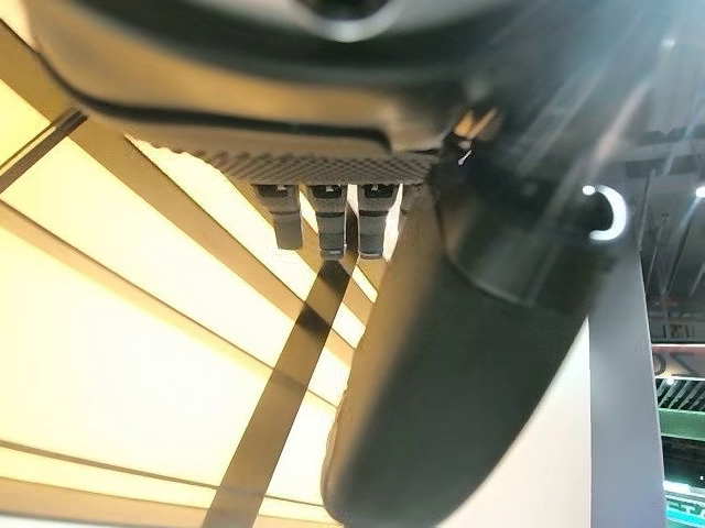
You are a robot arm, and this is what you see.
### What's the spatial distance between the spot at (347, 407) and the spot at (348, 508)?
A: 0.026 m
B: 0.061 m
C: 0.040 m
A

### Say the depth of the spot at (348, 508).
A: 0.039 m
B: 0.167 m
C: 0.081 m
C

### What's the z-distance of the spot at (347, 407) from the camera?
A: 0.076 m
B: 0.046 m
A

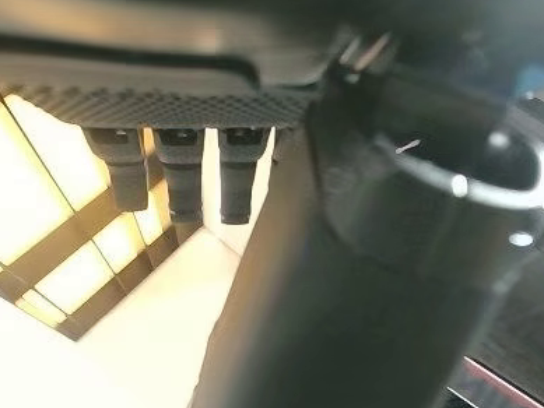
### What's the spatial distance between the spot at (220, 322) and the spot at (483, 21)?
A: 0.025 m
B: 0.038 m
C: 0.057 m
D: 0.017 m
C

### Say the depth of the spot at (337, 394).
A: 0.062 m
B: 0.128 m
A

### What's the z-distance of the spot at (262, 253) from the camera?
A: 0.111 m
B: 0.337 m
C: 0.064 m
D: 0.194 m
C

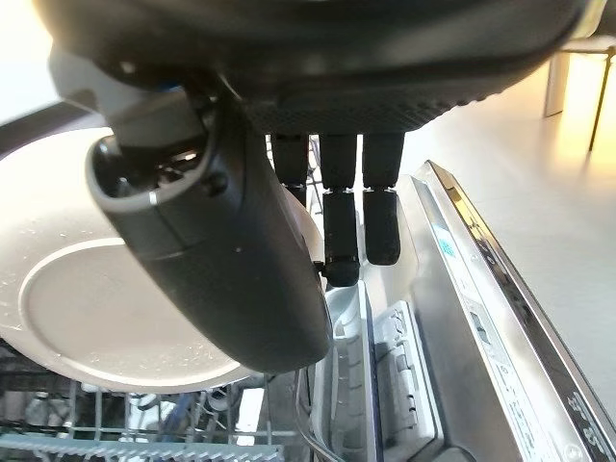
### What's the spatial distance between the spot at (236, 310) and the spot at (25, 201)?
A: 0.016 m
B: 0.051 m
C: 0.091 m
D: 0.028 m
C

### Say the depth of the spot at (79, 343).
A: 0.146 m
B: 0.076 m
A

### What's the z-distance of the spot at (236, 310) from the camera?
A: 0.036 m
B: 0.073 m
B

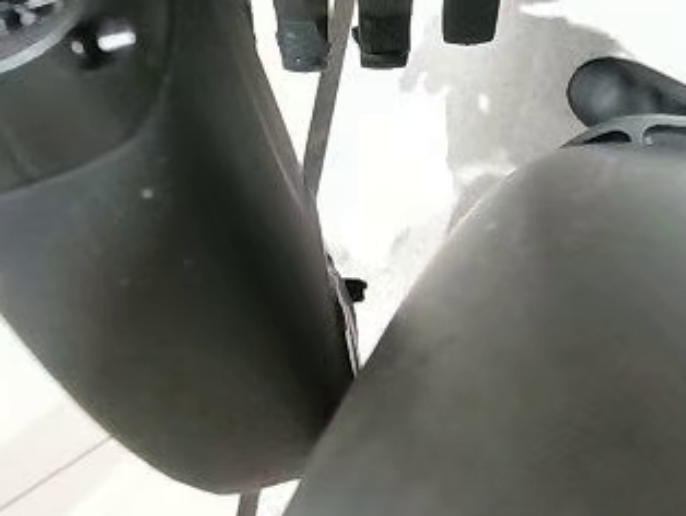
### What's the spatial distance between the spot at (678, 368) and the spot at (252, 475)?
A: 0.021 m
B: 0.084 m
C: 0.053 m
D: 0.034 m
C

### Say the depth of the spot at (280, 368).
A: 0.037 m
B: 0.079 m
B

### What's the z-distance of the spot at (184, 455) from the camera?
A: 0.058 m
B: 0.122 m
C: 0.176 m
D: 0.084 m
D

